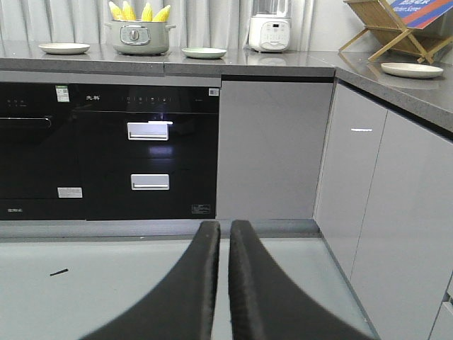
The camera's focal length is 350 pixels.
The way the white plate seen at (57, 47) must go, vertically in the frame, to land at the sticker is down.
Relative to the sticker, the corn is on the right in the image.
The answer for where the sticker is vertically in the image relative to the pot seen at (132, 37) is down.
Relative to the white plate seen at (57, 47), the corn seen at (163, 15) is, in the camera's directions, 43.5 cm right, 14.7 cm up and 2.9 cm forward.
